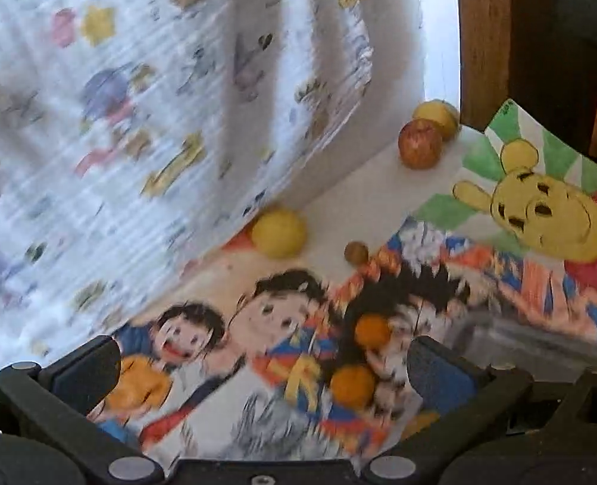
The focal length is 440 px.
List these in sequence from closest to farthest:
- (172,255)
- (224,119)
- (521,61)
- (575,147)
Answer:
(224,119)
(172,255)
(521,61)
(575,147)

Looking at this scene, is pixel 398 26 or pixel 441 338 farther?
pixel 398 26

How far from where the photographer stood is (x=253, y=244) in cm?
52.6

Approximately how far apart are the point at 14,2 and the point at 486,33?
54.2 centimetres

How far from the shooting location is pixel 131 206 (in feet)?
1.224

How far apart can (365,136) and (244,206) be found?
0.223 m

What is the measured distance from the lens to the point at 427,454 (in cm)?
6.0

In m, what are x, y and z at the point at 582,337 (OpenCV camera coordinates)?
(0.271, 0.090, 0.353)

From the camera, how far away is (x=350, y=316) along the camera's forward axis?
44.1cm

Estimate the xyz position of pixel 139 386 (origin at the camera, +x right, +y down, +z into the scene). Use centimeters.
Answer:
(-15.6, 14.5, 40.8)

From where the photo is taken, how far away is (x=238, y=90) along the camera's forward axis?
41.4 centimetres

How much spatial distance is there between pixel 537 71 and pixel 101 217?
0.659 metres

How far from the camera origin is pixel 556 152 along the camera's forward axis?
54.5 cm

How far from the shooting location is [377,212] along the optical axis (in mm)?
549

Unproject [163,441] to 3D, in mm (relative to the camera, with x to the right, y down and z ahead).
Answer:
(-119, 181, 362)

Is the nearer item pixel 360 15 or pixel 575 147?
pixel 360 15

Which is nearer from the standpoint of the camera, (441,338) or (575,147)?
(441,338)

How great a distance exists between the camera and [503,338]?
1.259 feet

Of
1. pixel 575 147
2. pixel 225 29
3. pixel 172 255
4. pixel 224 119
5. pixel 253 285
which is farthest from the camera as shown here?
pixel 575 147

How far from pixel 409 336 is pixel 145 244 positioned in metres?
0.266

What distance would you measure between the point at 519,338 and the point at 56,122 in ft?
1.441

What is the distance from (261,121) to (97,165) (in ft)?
0.597

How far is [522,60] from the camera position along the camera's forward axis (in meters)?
0.545
